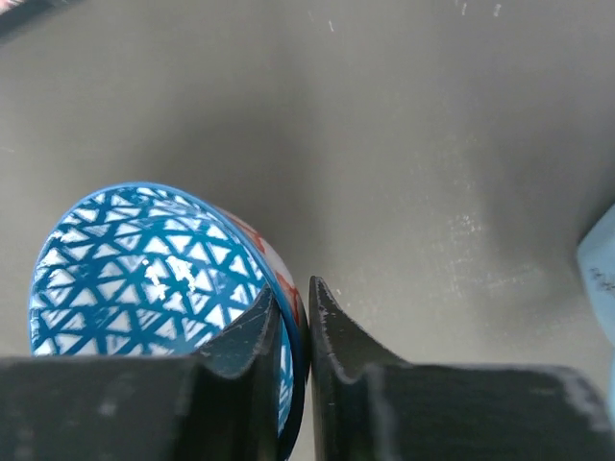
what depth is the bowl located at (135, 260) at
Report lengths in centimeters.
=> 16.4 centimetres or so.
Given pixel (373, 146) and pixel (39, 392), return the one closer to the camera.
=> Closer: pixel (39, 392)
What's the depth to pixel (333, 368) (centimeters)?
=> Approximately 6.4 centimetres.
